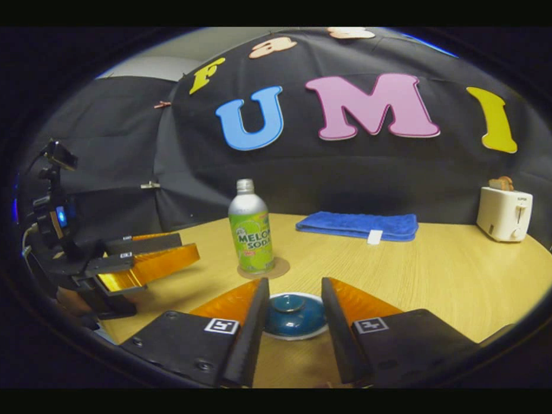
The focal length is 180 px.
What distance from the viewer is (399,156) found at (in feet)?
1.224

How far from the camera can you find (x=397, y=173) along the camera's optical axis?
15.79 inches

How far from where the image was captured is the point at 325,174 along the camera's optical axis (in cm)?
54.6

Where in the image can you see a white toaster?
(504, 213)

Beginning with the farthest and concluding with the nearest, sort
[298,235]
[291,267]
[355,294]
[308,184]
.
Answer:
[308,184] → [298,235] → [291,267] → [355,294]

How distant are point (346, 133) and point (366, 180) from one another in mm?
169

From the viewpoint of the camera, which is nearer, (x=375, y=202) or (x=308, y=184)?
(x=375, y=202)

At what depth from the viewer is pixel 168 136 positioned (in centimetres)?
66.8

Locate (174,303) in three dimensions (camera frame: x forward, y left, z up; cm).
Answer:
(20.1, 16.7, -16.3)

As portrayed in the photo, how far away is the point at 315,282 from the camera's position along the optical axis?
0.795 feet

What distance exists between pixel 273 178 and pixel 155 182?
1.938ft

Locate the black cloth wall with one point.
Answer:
(110, 160)

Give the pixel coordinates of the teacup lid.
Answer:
(293,314)

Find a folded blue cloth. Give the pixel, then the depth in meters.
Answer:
(357, 224), 0.445 meters

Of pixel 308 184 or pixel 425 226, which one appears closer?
pixel 425 226

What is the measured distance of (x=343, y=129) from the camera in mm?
443

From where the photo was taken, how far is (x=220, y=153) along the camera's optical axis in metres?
0.767

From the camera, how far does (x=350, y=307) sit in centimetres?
8.2

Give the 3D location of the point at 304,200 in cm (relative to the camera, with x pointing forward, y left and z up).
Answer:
(63.9, -10.1, 2.7)

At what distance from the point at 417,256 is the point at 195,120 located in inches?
38.89

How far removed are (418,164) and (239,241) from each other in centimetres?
48.3
